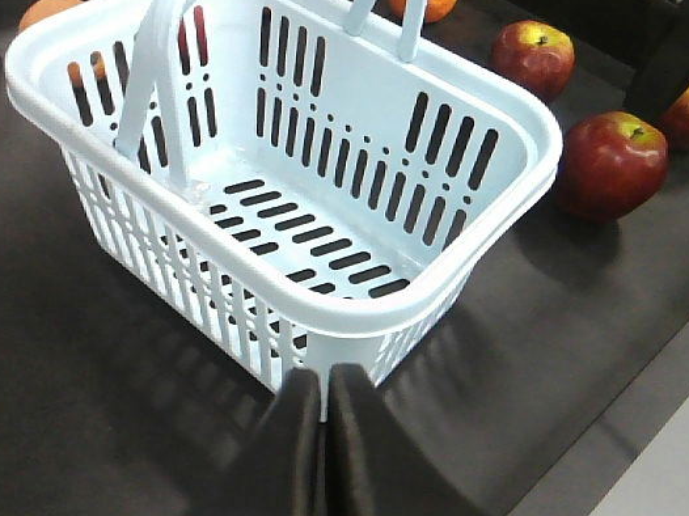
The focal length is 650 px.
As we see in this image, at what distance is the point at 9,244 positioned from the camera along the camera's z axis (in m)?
0.447

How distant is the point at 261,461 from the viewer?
8.2 cm

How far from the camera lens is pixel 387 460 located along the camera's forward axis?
83 mm

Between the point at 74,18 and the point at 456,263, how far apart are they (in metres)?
0.260

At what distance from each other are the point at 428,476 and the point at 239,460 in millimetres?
24

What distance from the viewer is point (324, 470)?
102mm

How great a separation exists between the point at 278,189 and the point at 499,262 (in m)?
0.179

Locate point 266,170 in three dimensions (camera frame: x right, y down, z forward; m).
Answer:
(-0.063, -0.070, 0.517)

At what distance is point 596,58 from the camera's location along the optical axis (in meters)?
0.685

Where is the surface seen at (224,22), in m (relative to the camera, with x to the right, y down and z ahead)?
(-0.083, -0.163, 0.444)

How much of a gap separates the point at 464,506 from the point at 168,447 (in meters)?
0.322

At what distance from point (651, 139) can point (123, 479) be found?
0.410 meters

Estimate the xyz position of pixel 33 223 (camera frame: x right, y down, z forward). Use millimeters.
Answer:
(-224, -25, 461)

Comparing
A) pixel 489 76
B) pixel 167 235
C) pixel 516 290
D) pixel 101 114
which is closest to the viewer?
pixel 167 235

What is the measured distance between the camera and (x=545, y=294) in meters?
0.468

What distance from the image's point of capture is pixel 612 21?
0.671 m

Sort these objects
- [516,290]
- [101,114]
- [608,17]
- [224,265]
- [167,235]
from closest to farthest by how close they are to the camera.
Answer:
1. [224,265]
2. [167,235]
3. [101,114]
4. [516,290]
5. [608,17]

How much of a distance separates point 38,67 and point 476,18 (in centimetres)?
50.3

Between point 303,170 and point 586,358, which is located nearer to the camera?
point 586,358

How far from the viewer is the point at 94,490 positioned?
34.6cm

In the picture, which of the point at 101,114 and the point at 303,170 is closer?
the point at 101,114

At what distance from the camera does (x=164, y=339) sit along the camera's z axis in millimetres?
409

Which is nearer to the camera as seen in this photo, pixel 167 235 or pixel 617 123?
pixel 167 235
